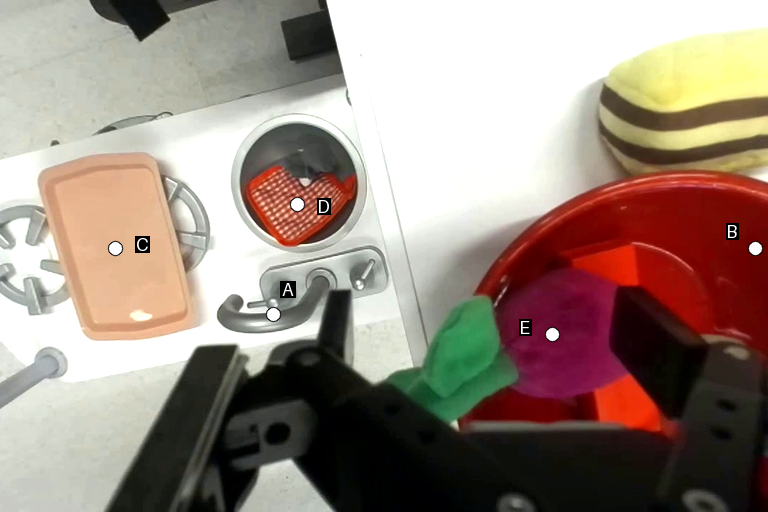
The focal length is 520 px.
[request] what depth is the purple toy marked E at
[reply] About 18.2 centimetres from the camera.
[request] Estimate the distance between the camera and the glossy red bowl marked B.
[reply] It's about 19.7 centimetres away.
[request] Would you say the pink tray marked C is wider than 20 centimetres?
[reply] no
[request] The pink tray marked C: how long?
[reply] My estimate is 22.6 centimetres.
